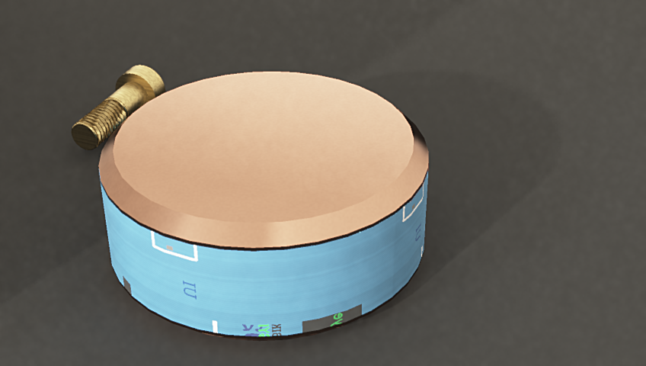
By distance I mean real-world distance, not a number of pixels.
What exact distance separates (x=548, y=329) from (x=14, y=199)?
0.159 metres

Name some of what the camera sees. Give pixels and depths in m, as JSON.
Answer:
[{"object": "bolt", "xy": [118, 106], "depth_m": 0.336}]

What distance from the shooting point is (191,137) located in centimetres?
27.1

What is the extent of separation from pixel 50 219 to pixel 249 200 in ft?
0.272

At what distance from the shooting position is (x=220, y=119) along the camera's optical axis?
27.9cm

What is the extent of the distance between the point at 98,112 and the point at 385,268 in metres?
0.121

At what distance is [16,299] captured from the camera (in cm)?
27.1

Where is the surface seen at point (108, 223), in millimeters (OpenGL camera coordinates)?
(-54, -10, -264)

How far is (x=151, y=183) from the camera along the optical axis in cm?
25.2

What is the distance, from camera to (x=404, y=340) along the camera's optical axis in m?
0.257

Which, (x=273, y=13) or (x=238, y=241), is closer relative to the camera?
(x=238, y=241)

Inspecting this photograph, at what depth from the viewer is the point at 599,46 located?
398 millimetres

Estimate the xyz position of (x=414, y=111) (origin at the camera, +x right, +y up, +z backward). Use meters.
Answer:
(0.031, 0.024, -0.355)

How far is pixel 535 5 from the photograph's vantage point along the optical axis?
432 millimetres

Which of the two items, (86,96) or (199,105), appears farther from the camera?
(86,96)

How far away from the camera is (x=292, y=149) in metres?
0.266

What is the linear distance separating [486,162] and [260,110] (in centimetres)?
8.2

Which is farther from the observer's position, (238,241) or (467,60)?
(467,60)
